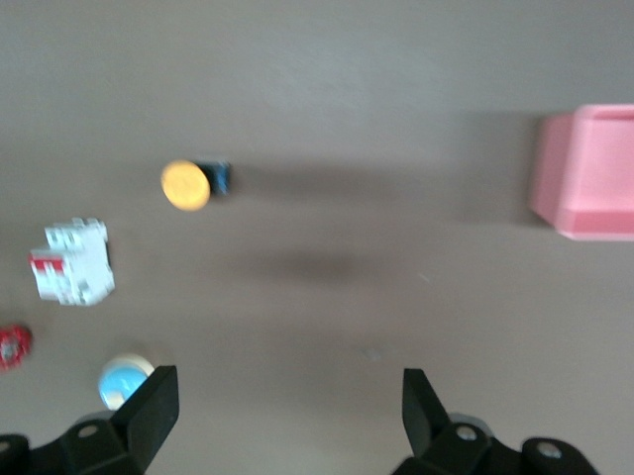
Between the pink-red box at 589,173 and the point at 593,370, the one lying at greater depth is the point at 593,370.
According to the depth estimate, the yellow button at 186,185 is 12.7 inches from the camera.
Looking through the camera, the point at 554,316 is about 16.7 inches away.
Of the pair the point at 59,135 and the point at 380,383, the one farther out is the point at 380,383.
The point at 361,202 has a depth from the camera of 15.7 inches.
